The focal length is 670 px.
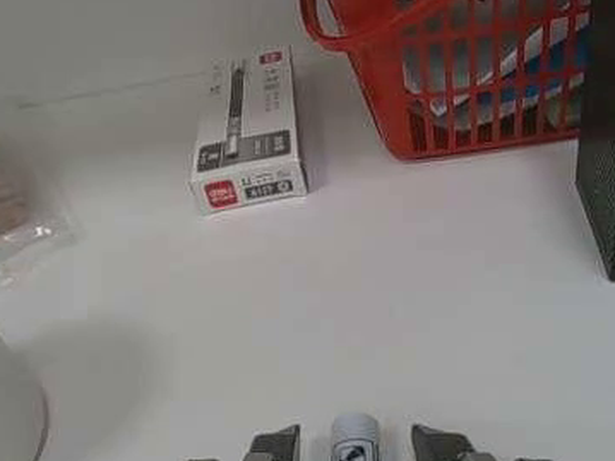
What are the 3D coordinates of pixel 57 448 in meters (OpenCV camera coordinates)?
(-0.096, 0.084, 0.252)

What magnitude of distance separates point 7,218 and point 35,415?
0.159 meters

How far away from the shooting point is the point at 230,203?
13.91 inches

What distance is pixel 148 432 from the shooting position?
0.815 feet

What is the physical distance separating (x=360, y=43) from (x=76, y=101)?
0.938ft

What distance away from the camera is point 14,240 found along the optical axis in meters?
0.363

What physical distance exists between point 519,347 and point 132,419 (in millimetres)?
150

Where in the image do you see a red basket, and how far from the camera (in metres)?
(465, 41), 0.305 metres

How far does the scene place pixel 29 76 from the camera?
1.666 ft

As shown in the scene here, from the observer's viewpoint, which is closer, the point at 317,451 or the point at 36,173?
the point at 317,451

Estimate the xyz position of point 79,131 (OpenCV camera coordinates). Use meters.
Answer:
(-0.156, -0.067, 0.473)

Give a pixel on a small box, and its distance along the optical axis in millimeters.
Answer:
[250, 136], 367 millimeters

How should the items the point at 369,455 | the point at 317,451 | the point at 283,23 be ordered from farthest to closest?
the point at 283,23
the point at 317,451
the point at 369,455

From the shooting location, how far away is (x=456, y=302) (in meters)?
0.270

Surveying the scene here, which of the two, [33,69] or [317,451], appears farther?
[33,69]

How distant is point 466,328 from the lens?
258 mm

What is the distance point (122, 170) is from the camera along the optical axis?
417 millimetres

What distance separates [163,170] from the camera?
1.331 feet

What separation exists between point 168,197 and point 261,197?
0.060m
